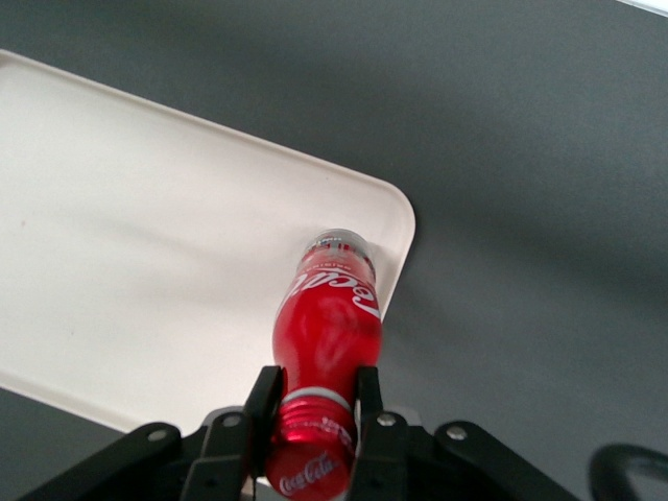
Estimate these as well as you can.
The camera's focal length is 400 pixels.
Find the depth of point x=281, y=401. 13.6 centimetres
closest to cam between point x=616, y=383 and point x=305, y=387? point x=305, y=387
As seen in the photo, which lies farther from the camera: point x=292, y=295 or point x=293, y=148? point x=293, y=148
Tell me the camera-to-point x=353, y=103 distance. 31.2 centimetres
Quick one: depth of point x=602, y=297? 31.7 centimetres
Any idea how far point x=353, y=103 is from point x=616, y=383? 30.8 centimetres
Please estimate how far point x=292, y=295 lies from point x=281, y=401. 5.4 centimetres
